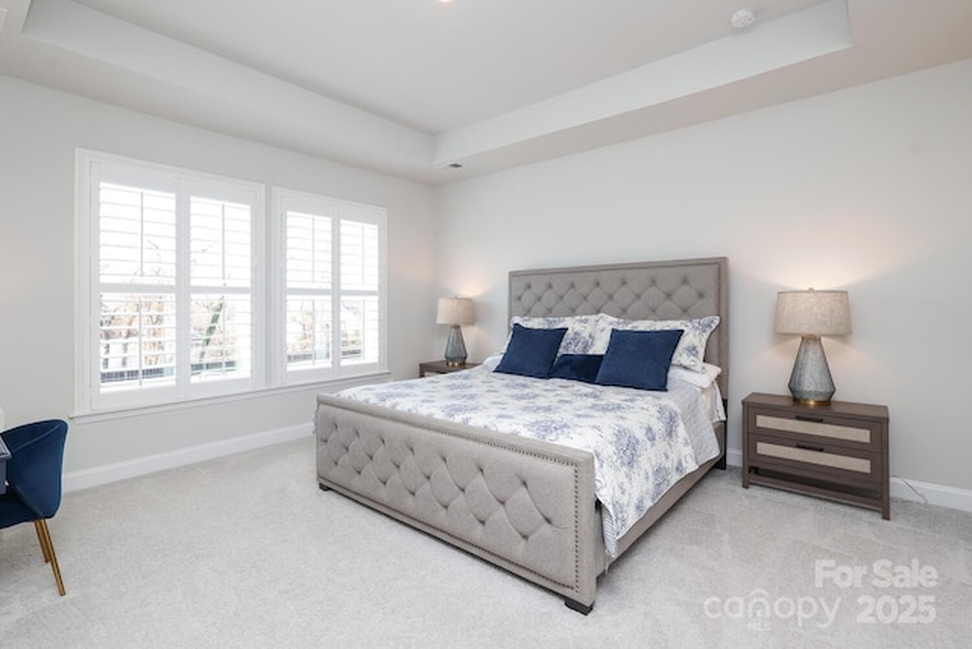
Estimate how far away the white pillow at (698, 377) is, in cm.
331.4
